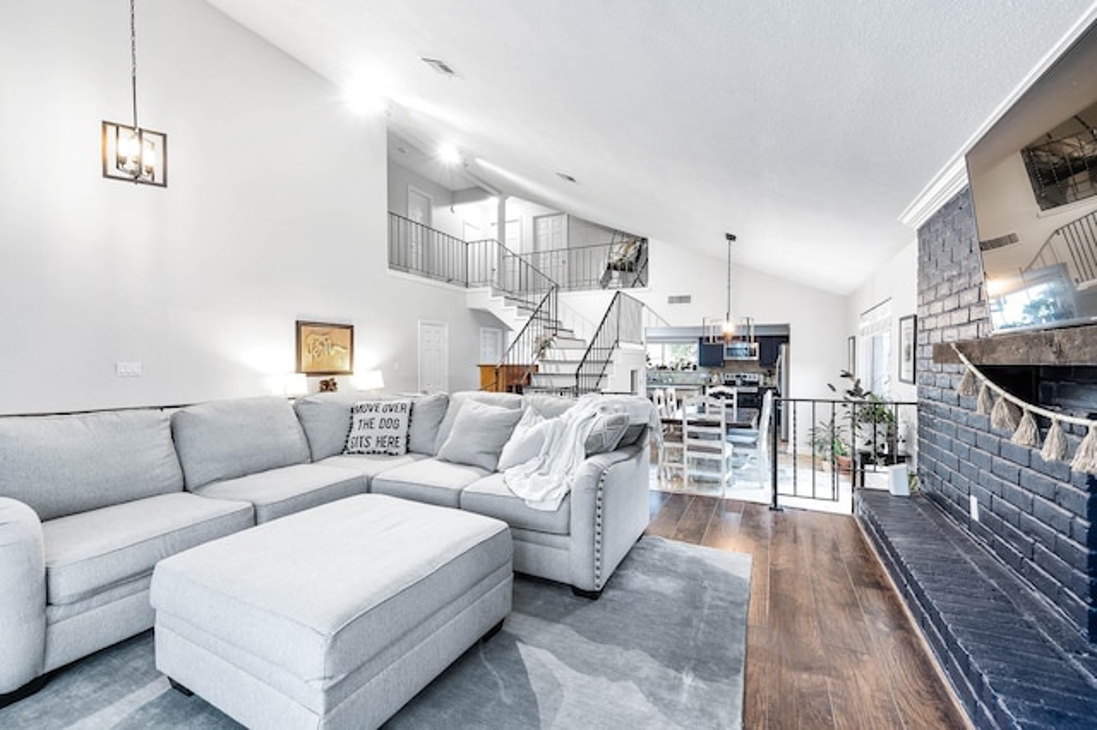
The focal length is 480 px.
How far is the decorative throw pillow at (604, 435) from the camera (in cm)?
285.9
